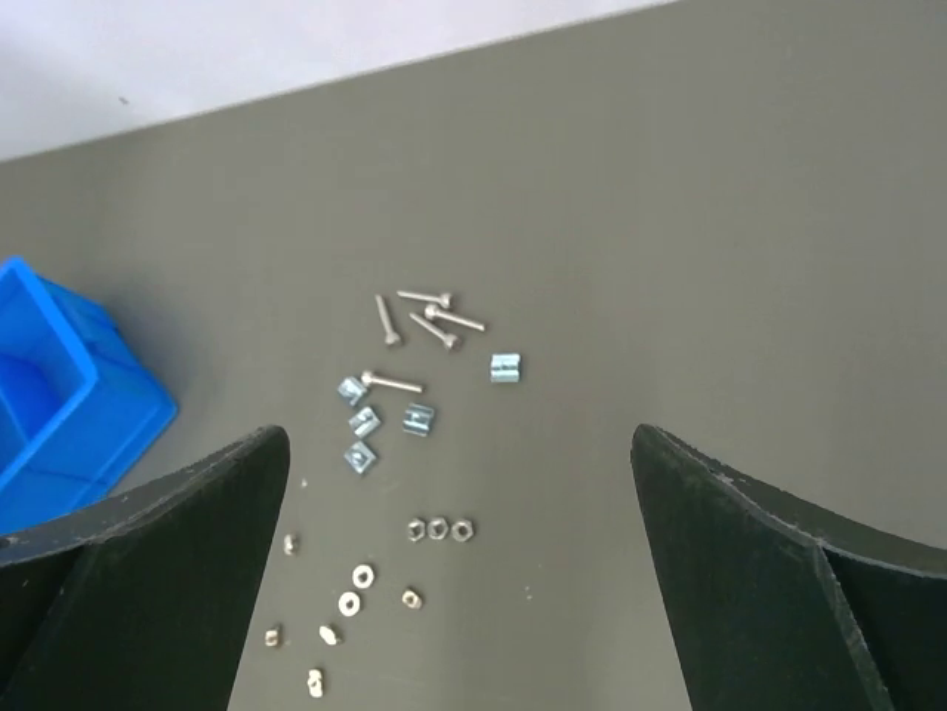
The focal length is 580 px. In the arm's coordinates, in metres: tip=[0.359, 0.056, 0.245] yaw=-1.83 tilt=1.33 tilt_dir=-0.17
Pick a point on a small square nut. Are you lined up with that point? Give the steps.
Small square nut: at (360, 458)
Going straight down, the gripper lands at: (590, 549)
Error right in the picture ≈ -0.157 m
Error up in the picture ≈ 0.069 m
Picture right, in the arm's axes = (cos(yaw), sin(yaw)) = (cos(-1.83), sin(-1.83)) = (-0.256, -0.967)
Picture up, in the arm's axes = (-sin(yaw), cos(yaw)) = (0.967, -0.256)
Move = error right × picture right + error up × picture up = -0.157 × (-0.256, -0.967) + 0.069 × (0.967, -0.256) = (0.107, 0.134) m
Target = tip + move = (0.359, 0.056) + (0.107, 0.134) = (0.466, 0.190) m
Distance to move = √(0.107² + 0.134²) = 0.171 m
Lined up (within 0.02 m)? 0.171 ≥ 0.02, so no
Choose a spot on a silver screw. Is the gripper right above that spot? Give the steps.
Silver screw: at (449, 339)
Going straight down, the gripper lands at: (590, 549)
Error right in the picture ≈ -0.087 m
Error up in the picture ≈ 0.149 m
Picture right, in the arm's axes = (cos(yaw), sin(yaw)) = (cos(-1.83), sin(-1.83)) = (-0.256, -0.967)
Picture up, in the arm's axes = (-sin(yaw), cos(yaw)) = (0.967, -0.256)
Move = error right × picture right + error up × picture up = -0.087 × (-0.256, -0.967) + 0.149 × (0.967, -0.256) = (0.166, 0.046) m
Target = tip + move = (0.359, 0.056) + (0.166, 0.046) = (0.525, 0.102) m
Distance to move = √(0.166² + 0.046²) = 0.172 m
Lined up (within 0.02 m)? 0.172 ≥ 0.02, so no
